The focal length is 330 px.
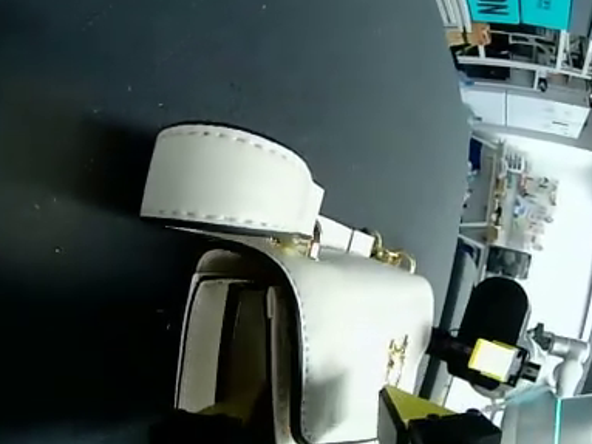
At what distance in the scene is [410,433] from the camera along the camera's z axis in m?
0.07

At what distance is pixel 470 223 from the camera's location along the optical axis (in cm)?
431.8

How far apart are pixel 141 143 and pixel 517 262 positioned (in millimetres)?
4928

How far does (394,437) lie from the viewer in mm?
77

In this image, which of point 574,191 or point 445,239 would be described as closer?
point 445,239

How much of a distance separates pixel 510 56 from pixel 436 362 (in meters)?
3.68

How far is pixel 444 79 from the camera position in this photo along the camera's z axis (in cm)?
42.6

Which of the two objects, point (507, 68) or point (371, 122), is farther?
point (507, 68)

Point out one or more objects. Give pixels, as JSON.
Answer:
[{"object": "small links", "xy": [374, 252]}]

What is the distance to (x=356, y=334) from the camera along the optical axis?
12.5cm

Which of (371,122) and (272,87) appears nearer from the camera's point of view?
(272,87)

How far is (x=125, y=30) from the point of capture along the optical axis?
81 millimetres

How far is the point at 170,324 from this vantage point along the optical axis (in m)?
0.11

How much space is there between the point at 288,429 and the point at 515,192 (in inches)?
209.83

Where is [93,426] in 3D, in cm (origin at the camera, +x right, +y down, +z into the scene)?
(-7.3, 6.6, 8.1)

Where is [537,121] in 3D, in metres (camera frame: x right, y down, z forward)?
(3.181, -1.529, 3.424)

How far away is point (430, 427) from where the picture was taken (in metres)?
0.07

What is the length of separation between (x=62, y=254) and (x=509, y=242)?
16.976ft
